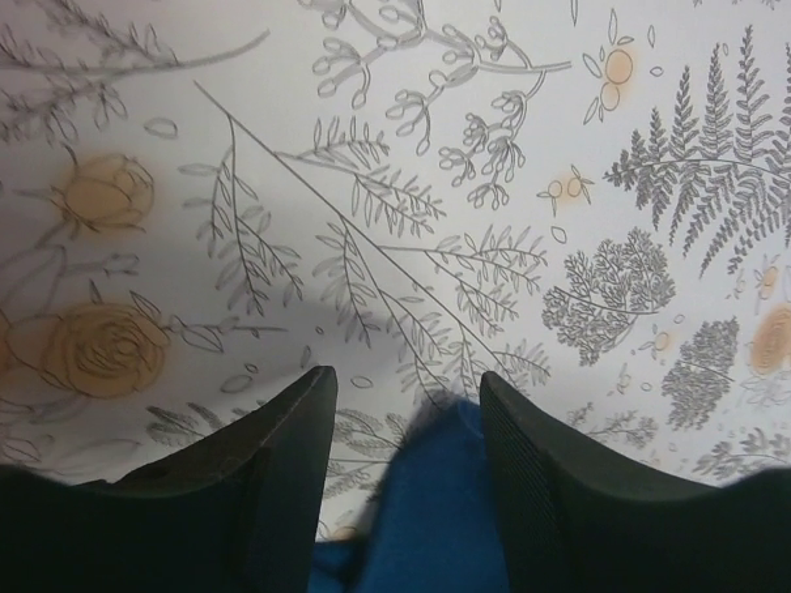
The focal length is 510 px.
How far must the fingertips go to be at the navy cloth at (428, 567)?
approximately 0.090 meters
